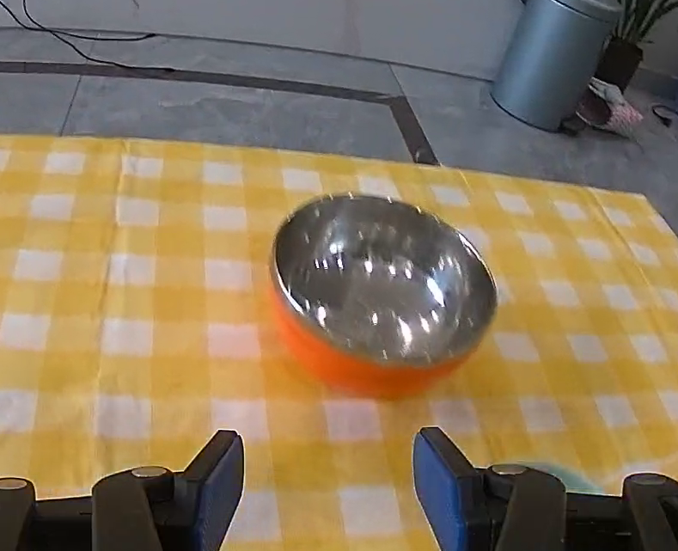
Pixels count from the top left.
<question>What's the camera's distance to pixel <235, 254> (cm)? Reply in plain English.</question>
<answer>41 cm or so.</answer>
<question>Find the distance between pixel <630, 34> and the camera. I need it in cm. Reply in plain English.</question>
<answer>About 172 cm.</answer>
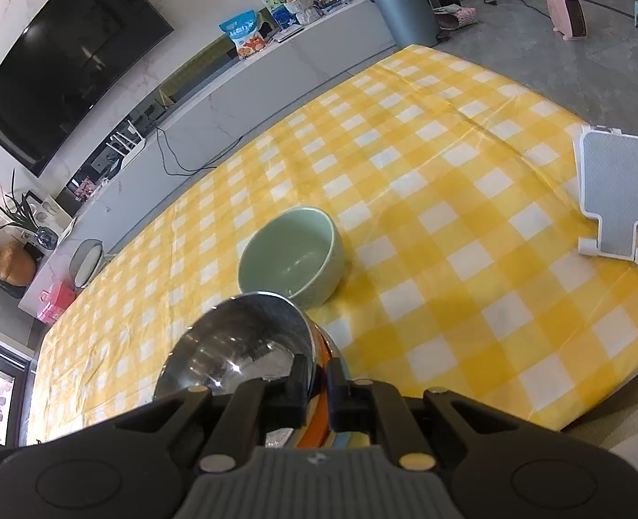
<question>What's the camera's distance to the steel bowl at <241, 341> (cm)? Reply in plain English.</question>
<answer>18 cm or so.</answer>
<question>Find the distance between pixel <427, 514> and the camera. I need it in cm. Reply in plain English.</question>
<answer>About 4 cm.</answer>
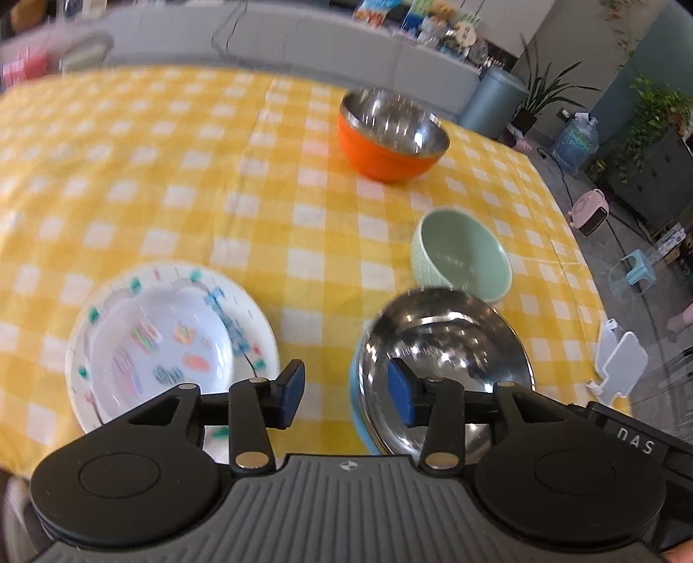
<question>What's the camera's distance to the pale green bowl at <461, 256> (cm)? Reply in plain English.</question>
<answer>28 cm or so.</answer>
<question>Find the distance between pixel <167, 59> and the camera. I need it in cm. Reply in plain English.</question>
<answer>About 109 cm.</answer>
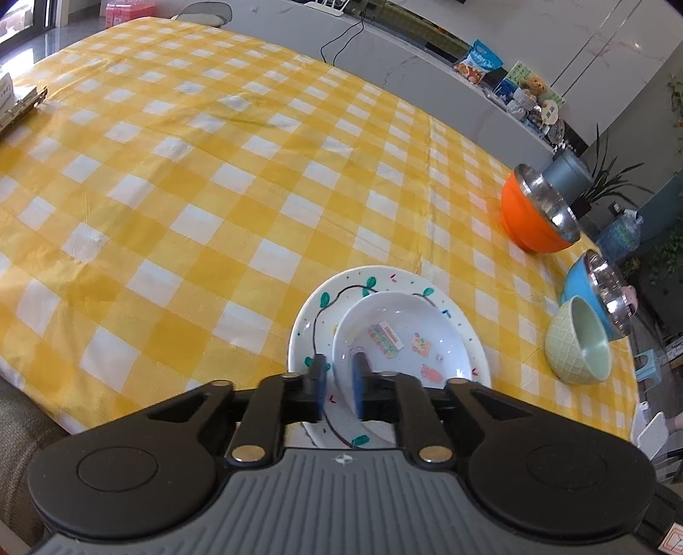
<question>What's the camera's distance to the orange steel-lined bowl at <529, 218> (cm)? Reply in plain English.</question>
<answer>31 cm or so.</answer>
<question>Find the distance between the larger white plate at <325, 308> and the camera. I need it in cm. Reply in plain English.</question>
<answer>About 18 cm.</answer>
